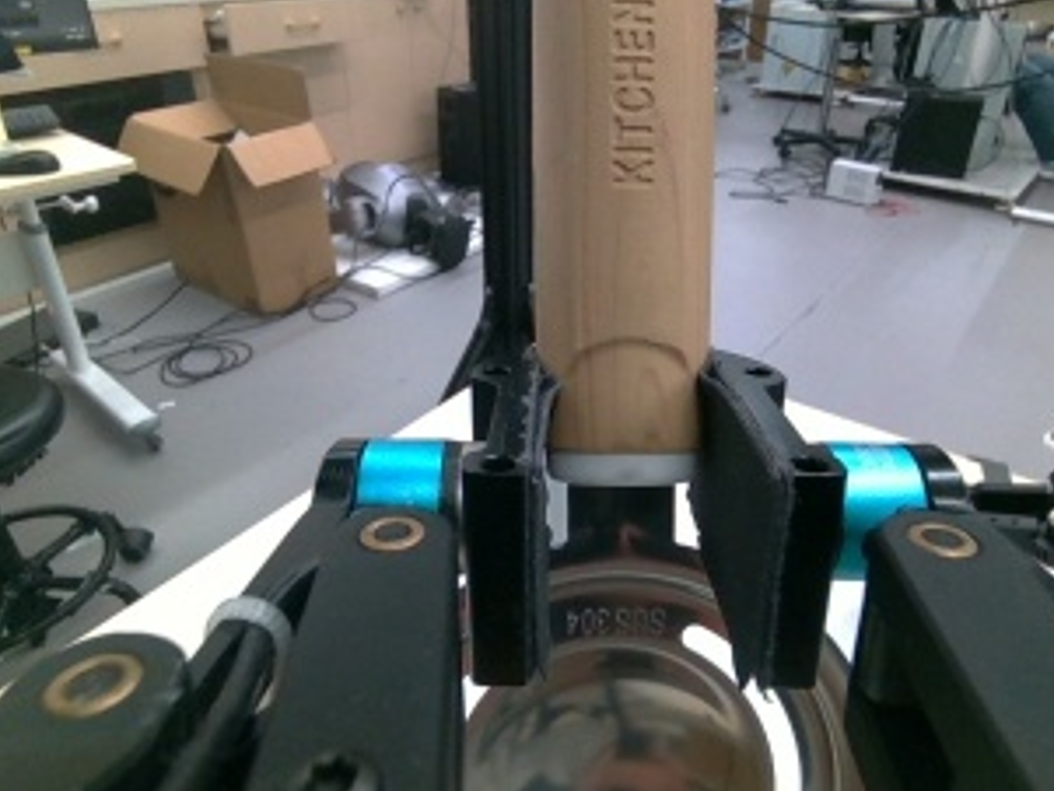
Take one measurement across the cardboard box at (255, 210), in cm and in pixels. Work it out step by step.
Real size: about 70.9 cm
Opposite edges: (206, 102), (298, 302)
Apparent size = sqrt((298 - 206)^2 + (302 - 102)^2) = 220 px
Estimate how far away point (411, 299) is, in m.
2.41
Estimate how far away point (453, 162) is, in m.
3.34
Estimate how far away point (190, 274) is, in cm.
247.1
